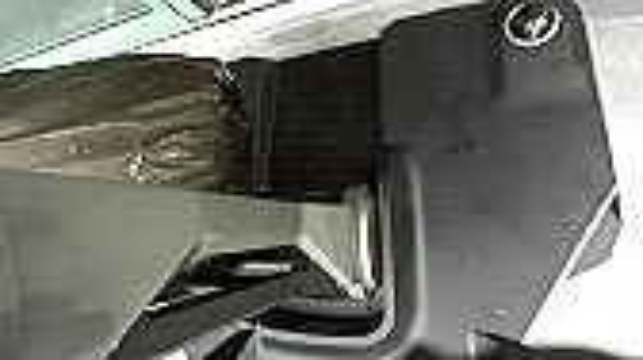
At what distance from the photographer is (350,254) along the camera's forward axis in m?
0.312

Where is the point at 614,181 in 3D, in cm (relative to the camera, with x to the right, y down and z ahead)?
(28.0, 0.2, 32.9)

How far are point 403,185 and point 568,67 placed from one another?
211mm

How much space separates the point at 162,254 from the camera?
140 mm

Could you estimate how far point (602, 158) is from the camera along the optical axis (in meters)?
0.336

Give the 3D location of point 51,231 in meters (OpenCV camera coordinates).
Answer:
(-0.080, 0.016, 0.103)

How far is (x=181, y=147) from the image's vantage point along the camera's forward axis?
1.083ft

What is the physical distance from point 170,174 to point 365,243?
0.637 ft

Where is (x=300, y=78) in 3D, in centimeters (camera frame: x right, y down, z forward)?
(-2.9, -14.7, 50.2)

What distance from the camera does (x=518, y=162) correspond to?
36.4cm

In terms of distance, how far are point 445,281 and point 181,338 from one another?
281mm

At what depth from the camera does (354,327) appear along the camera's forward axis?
1.223 feet

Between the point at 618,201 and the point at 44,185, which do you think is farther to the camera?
the point at 618,201

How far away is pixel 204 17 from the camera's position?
2.715 ft

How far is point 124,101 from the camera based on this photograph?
0.326 meters

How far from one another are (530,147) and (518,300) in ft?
0.515

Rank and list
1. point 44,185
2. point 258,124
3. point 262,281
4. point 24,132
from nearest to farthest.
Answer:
point 44,185 → point 262,281 → point 24,132 → point 258,124

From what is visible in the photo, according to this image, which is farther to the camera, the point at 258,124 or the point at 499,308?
the point at 258,124

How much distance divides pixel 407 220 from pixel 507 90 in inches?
7.16

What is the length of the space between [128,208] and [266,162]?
1.178 ft

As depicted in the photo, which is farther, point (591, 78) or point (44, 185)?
point (591, 78)

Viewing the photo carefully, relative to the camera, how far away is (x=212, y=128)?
13.52 inches

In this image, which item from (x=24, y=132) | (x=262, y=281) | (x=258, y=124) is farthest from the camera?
(x=258, y=124)
